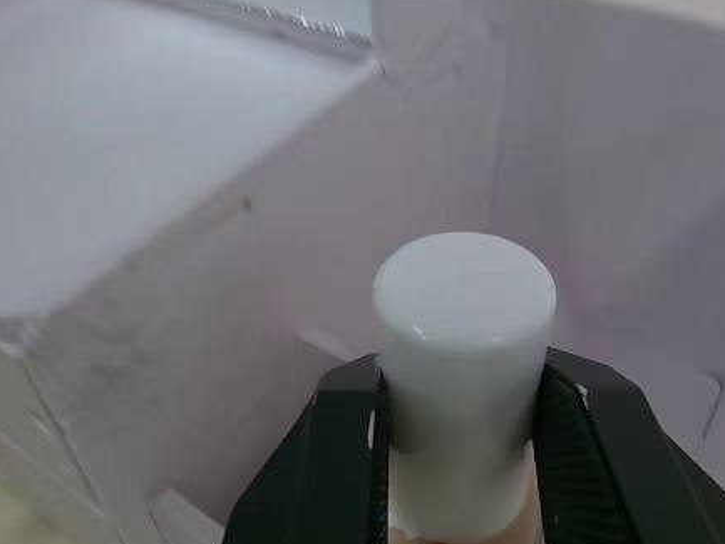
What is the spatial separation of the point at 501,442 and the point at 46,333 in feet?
0.267

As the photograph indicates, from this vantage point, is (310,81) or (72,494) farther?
(310,81)

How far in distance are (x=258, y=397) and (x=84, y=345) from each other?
0.174 ft

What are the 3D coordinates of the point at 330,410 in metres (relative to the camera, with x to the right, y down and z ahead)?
(-0.004, 0.016, 0.076)

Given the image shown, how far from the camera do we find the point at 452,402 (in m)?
0.083

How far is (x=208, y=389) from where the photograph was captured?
0.498 feet

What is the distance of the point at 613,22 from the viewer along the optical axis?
0.640 ft

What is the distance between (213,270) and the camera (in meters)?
0.142

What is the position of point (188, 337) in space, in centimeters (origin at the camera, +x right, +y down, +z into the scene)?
(-3.7, 1.4, 14.2)

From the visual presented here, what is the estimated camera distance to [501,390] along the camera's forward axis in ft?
0.270

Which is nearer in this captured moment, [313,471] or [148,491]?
[313,471]

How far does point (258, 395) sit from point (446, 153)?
0.302ft

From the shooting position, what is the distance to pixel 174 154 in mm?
166

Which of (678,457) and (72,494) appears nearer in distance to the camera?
(678,457)

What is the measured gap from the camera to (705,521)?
0.193ft

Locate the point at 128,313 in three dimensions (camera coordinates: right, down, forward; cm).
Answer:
(-4.5, 0.8, 12.9)

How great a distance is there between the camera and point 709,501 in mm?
61

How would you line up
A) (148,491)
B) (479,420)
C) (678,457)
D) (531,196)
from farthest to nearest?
1. (531,196)
2. (148,491)
3. (479,420)
4. (678,457)

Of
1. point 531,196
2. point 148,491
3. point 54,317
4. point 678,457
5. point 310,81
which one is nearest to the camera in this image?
point 678,457

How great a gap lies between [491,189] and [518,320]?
165mm

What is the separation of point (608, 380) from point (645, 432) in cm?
1.2

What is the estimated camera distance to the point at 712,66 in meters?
0.183

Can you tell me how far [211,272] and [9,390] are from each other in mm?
46
